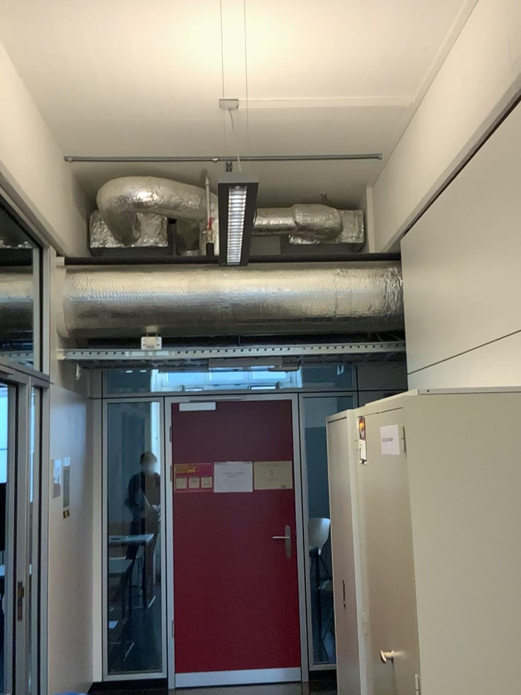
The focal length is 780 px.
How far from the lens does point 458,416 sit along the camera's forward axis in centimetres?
260

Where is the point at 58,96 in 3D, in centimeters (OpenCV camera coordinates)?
(-104, -128, 401)

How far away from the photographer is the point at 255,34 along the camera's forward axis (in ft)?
11.3

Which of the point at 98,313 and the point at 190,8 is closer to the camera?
the point at 190,8

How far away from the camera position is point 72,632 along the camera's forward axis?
15.5 ft

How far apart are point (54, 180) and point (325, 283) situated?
1729mm

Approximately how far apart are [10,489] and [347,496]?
173 cm

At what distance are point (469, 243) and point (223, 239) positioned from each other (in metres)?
1.10

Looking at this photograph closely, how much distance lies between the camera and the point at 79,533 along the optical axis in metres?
4.87

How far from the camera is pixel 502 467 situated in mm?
2586

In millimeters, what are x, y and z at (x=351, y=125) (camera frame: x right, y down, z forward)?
(522, -1272, 4477)

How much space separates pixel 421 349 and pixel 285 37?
1952 mm

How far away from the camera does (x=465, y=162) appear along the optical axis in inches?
136

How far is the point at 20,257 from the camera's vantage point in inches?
192

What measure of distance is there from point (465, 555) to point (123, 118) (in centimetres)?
297

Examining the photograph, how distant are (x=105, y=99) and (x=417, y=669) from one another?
3076mm

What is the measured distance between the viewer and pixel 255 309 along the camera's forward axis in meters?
4.89

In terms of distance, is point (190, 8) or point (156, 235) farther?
point (156, 235)

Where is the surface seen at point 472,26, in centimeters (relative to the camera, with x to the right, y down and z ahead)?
(88, -134, 324)

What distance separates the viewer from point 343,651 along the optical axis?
4111mm

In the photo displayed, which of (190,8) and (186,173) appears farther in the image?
(186,173)
